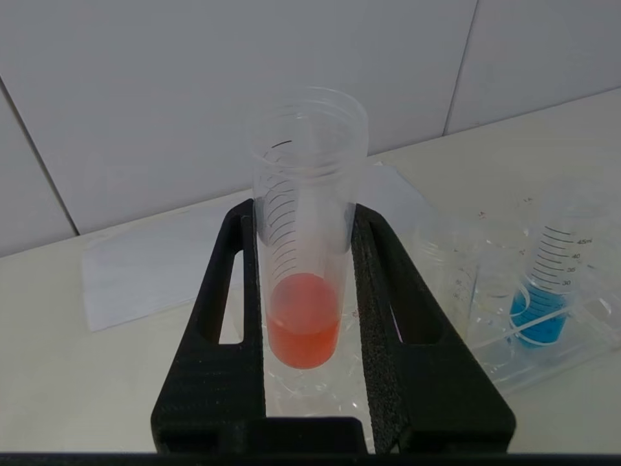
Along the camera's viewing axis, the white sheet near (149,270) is 34 cm out.
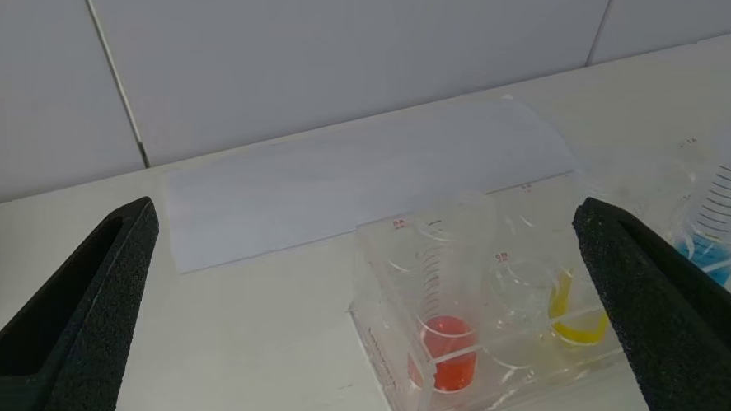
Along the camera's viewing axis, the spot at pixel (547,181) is 40 cm out.
